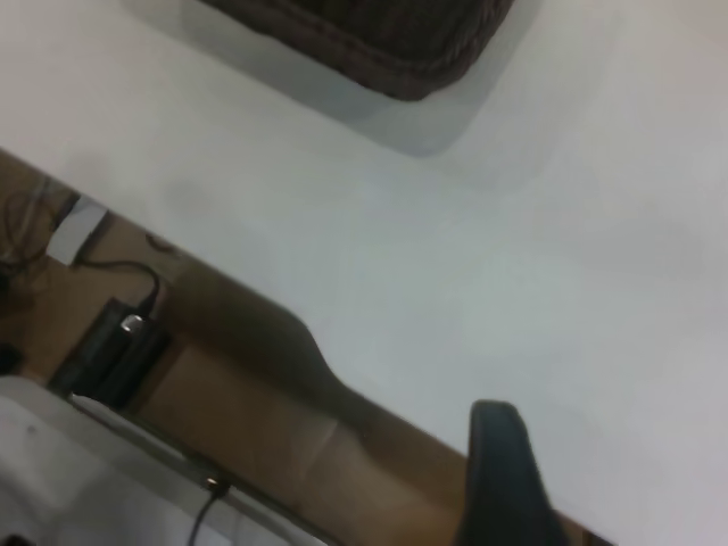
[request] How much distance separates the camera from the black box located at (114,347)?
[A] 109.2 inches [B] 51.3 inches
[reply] B
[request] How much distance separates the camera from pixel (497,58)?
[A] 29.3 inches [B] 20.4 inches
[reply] B
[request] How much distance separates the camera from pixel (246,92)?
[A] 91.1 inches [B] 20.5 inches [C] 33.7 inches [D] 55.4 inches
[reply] B
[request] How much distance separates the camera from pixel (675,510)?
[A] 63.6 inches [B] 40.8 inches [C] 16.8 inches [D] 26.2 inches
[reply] C
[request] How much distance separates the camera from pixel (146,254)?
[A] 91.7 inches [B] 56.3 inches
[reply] B
